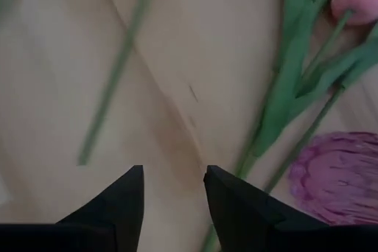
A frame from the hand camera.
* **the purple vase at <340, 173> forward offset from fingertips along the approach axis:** 4.8 cm
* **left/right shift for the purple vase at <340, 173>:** Right: 11.7 cm
